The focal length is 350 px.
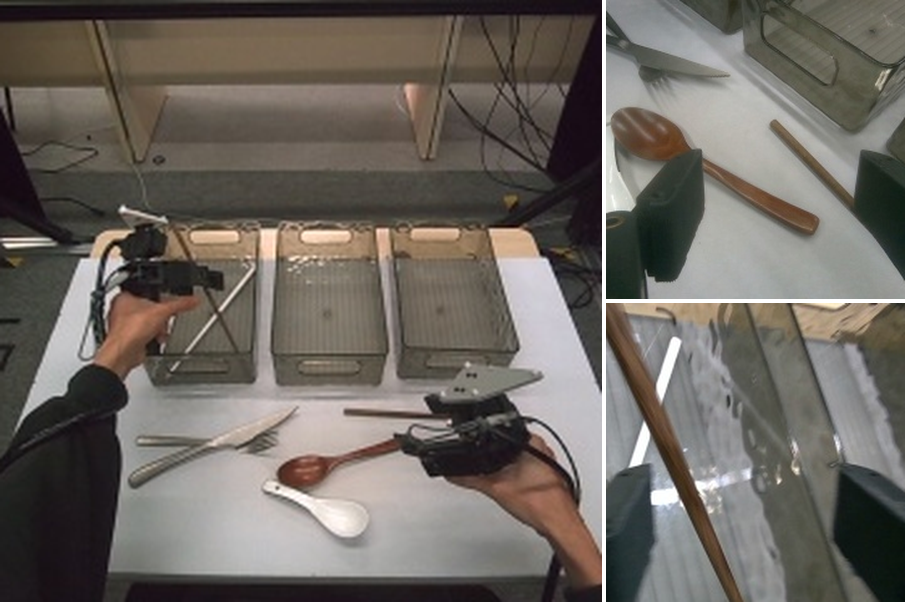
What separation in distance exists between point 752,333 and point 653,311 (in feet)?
0.32

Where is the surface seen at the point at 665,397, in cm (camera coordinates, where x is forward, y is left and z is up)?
(22.8, 6.0, 3.6)

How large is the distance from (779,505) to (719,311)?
121mm

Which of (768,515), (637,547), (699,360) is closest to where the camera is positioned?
(637,547)

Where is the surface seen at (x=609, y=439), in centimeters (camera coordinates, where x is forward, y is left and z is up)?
(19.7, 8.5, 0.8)

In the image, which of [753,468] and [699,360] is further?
[699,360]

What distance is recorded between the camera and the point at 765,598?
20.0cm

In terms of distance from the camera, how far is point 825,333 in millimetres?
352

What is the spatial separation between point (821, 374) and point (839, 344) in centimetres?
5.7

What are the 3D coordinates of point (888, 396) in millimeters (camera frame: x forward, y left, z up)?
(338, -120, 51)

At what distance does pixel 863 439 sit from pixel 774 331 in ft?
0.51

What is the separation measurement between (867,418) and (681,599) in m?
0.24

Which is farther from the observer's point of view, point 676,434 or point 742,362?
point 676,434

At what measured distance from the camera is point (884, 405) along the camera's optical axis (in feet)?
1.12

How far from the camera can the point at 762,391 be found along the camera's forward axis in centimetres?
18.8

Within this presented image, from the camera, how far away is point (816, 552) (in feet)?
0.55

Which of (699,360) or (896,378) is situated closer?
(699,360)

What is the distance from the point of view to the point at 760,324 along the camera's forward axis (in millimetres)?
229

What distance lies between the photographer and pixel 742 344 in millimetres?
199

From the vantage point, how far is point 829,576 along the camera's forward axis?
0.529 ft

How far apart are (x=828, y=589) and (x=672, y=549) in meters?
0.09

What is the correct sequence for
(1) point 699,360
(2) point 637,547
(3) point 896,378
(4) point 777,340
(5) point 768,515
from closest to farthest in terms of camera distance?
(2) point 637,547
(5) point 768,515
(4) point 777,340
(1) point 699,360
(3) point 896,378

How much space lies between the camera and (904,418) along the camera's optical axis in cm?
32.7
